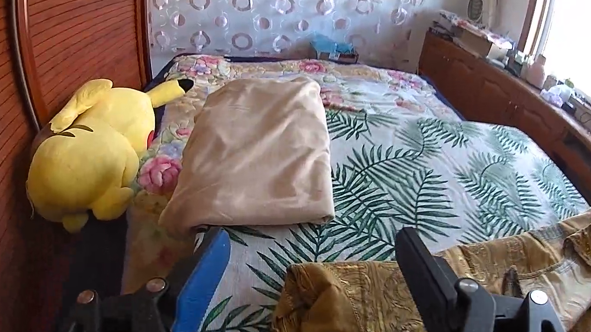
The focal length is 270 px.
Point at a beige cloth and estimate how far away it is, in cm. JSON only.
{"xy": [257, 156], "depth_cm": 26.6}
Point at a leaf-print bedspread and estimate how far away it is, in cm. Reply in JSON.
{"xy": [406, 161], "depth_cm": 33.6}
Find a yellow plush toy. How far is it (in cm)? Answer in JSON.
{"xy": [84, 167], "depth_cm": 32.3}
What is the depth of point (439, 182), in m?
0.313
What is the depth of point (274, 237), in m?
0.223
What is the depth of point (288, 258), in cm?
20.8
